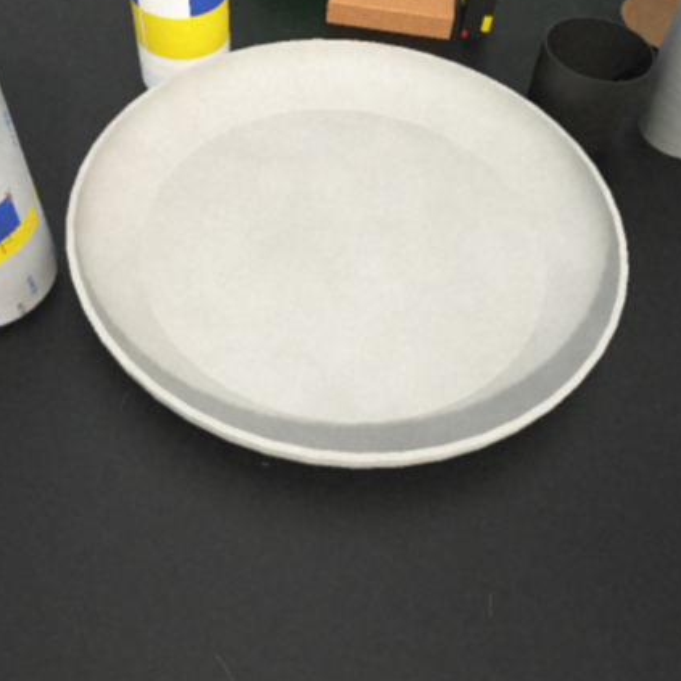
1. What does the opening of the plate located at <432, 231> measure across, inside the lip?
around 247mm
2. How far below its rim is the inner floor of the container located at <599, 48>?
around 47mm
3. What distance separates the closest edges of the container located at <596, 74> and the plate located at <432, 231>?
around 9mm
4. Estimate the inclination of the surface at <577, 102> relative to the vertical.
around 2 degrees
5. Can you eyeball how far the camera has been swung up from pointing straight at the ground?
around 34 degrees
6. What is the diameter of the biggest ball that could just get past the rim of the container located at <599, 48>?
around 55mm
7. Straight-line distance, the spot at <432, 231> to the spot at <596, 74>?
around 151mm
